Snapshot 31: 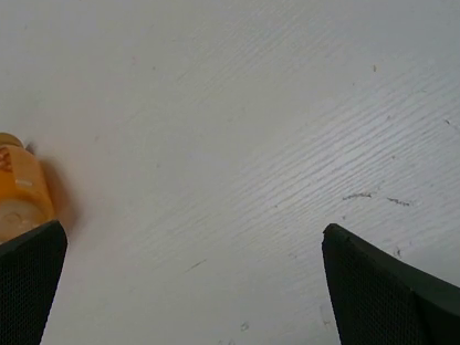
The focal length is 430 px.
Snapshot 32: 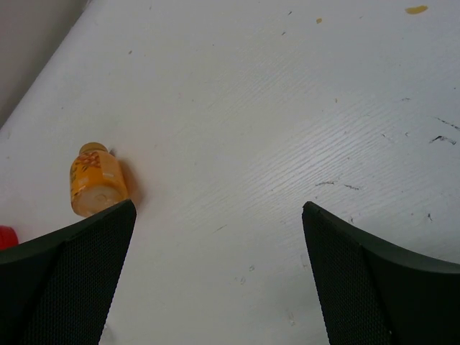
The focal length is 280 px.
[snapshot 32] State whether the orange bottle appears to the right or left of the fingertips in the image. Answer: left
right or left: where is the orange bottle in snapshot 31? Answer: left
